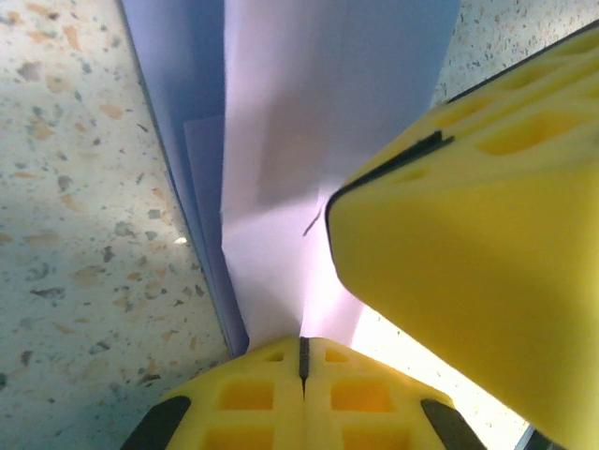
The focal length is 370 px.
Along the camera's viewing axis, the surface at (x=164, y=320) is 7.2 cm out.
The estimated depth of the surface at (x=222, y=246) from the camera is 7.7 cm.
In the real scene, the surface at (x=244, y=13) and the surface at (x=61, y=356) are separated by 7.2 cm, point to point.
